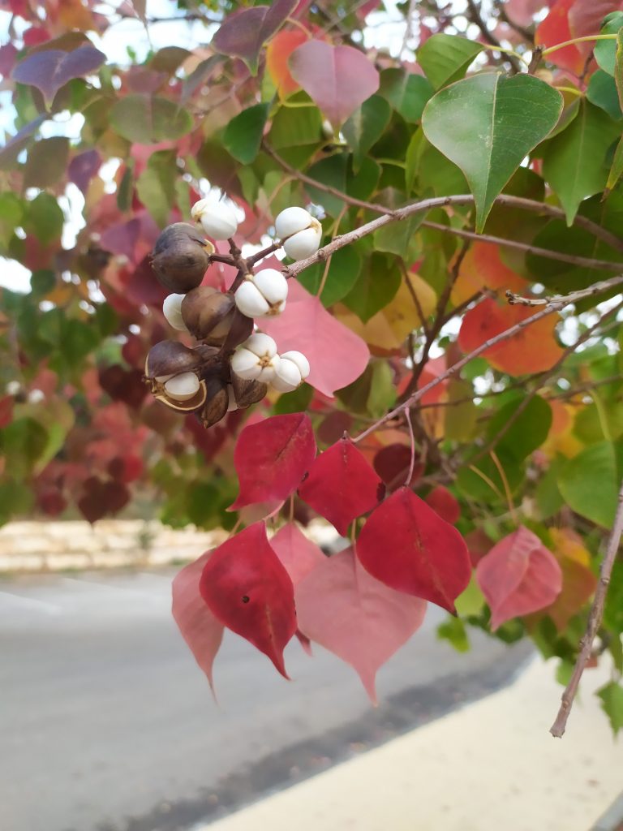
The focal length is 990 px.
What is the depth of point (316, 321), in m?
0.225
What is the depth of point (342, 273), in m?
0.282
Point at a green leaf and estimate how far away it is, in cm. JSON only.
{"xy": [490, 128], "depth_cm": 20.4}
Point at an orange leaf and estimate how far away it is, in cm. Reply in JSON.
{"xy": [516, 346], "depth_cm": 32.9}
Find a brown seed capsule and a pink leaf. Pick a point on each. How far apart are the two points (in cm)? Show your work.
Brown seed capsule: pixel (181, 256), depth ≈ 18.2 cm
Pink leaf: pixel (356, 615), depth ≈ 22.6 cm
Offset in the image plane ≈ 8.2 cm
Depth offset = 22.6 − 18.2 = 4.4 cm
Distance = √(offset in the image plane² + depth offset²) = √(8.2² + 4.4²) = 9.3 cm
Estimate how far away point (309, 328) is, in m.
0.222
